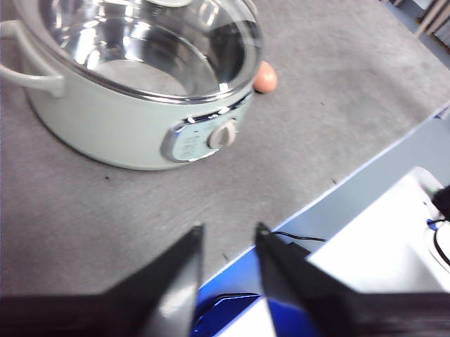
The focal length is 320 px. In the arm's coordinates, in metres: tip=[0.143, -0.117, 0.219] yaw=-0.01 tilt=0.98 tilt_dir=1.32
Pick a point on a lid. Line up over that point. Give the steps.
Lid: at (185, 52)
Where the gripper would land: (155, 316)
Error right in the image ≈ -0.008 m (measured in the arm's xy plane; from this camera angle, the point appears right of the landing spot)
Error up in the image ≈ 0.325 m
Image right, in the arm's axes = (cos(yaw), sin(yaw)) = (cos(-0.01), sin(-0.01)) = (1.000, -0.010)
Image up, in the arm's axes = (-sin(yaw), cos(yaw)) = (0.010, 1.000)
Move = error right × image right + error up × image up = -0.008 × (1.000, -0.010) + 0.325 × (0.010, 1.000) = (-0.005, 0.325) m
Goal = tip + move = (0.143, -0.117) + (-0.005, 0.325) = (0.138, 0.208) m
Distance to move = √((-0.005)² + 0.325²) = 0.325 m
Lined up before the move (within 0.02 m)? 0.325 ≥ 0.02, so no
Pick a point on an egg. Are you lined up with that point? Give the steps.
Egg: at (266, 80)
Where the gripper would land: (155, 316)
Error right in the image ≈ 0.126 m
Error up in the image ≈ 0.344 m
Image right, in the arm's axes = (cos(yaw), sin(yaw)) = (cos(-0.01), sin(-0.01)) = (1.000, -0.010)
Image up, in the arm's axes = (-sin(yaw), cos(yaw)) = (0.010, 1.000)
Move = error right × image right + error up × image up = 0.126 × (1.000, -0.010) + 0.344 × (0.010, 1.000) = (0.129, 0.343) m
Goal = tip + move = (0.143, -0.117) + (0.129, 0.343) = (0.272, 0.226) m
Distance to move = √(0.129² + 0.343²) = 0.366 m
Lined up (within 0.02 m)? 0.366 ≥ 0.02, so no
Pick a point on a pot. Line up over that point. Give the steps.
Pot: at (139, 82)
Where the gripper would land: (155, 316)
Error right in the image ≈ -0.060 m
Error up in the image ≈ 0.284 m
Image right, in the arm's axes = (cos(yaw), sin(yaw)) = (cos(-0.01), sin(-0.01)) = (1.000, -0.010)
Image up, in the arm's axes = (-sin(yaw), cos(yaw)) = (0.010, 1.000)
Move = error right × image right + error up × image up = -0.060 × (1.000, -0.010) + 0.284 × (0.010, 1.000) = (-0.057, 0.285) m
Goal = tip + move = (0.143, -0.117) + (-0.057, 0.285) = (0.086, 0.168) m
Distance to move = √((-0.057)² + 0.285²) = 0.291 m
Lined up before the move (within 0.02 m)? 0.291 ≥ 0.02, so no
